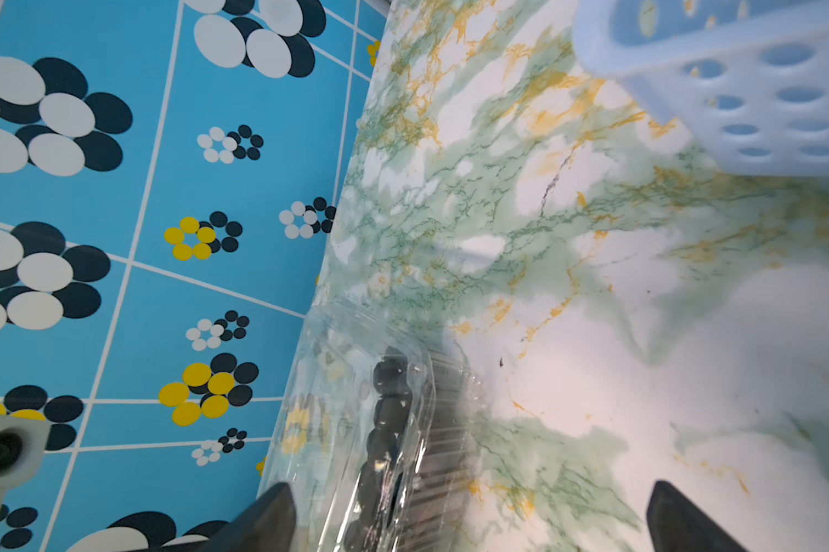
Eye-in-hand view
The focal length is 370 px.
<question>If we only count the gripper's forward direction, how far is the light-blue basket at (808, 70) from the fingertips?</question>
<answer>approx. 29 mm</answer>
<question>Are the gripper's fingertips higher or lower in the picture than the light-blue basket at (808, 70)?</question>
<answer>lower</answer>
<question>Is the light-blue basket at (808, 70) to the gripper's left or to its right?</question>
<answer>right</answer>
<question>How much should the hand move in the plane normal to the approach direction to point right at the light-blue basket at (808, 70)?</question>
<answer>right: 74 mm, up: 93 mm</answer>
